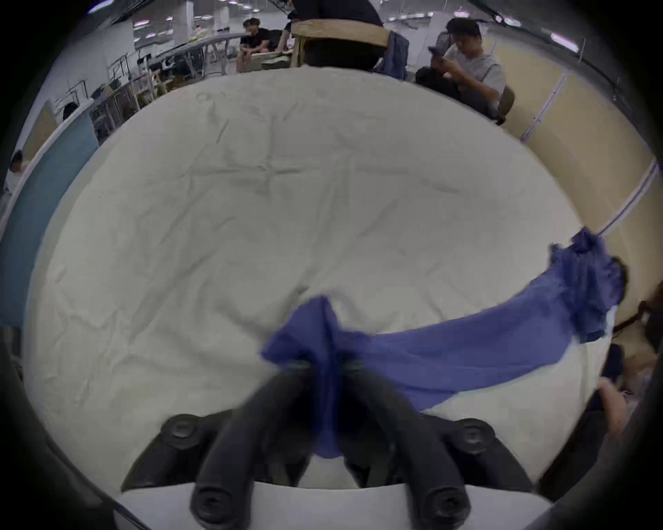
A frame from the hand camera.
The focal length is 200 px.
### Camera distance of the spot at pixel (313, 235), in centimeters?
It's 13.9 cm away.

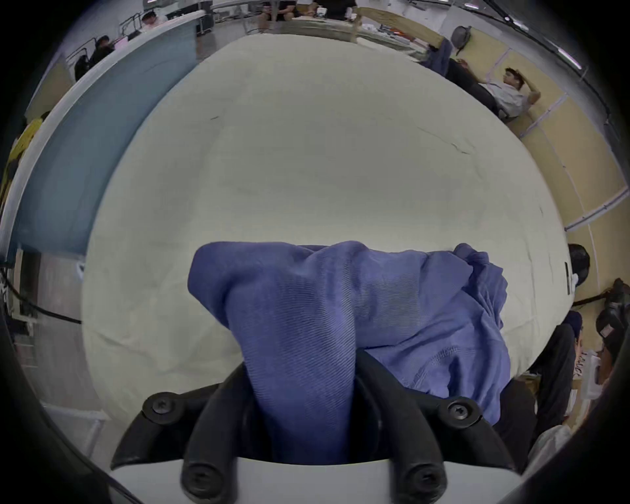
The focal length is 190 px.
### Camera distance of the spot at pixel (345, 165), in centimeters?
It's 18.8 cm away.

